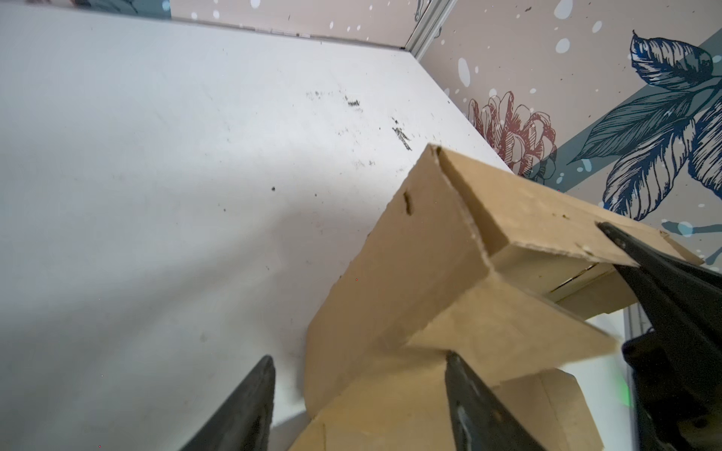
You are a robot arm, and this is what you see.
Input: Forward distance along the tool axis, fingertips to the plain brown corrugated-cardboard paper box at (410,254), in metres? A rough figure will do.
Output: 0.02 metres.
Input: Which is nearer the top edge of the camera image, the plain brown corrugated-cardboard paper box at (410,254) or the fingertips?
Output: The plain brown corrugated-cardboard paper box at (410,254).
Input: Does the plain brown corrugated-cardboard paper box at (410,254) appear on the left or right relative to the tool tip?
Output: Right.
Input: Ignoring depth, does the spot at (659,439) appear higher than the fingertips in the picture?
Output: No.
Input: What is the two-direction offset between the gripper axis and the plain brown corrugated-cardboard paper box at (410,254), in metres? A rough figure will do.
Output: 0.02 metres right, then 0.03 metres up.
